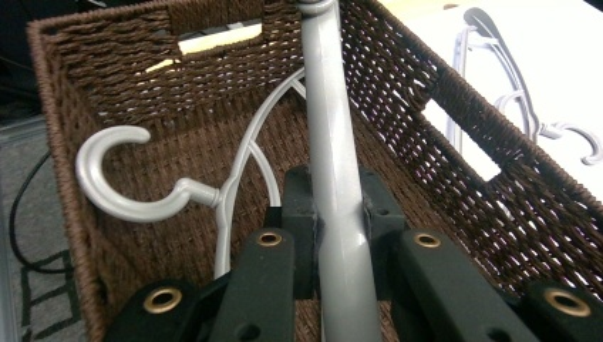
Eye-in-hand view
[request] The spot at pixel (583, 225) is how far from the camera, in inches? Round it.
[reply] 7 in
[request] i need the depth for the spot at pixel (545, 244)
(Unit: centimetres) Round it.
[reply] 21 cm
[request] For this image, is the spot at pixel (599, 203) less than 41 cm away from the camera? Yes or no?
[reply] yes
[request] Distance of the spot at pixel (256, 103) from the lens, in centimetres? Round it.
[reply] 34 cm
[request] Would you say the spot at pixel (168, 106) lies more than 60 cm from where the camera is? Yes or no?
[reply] no
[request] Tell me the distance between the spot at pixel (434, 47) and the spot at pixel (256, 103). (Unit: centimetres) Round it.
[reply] 29 cm
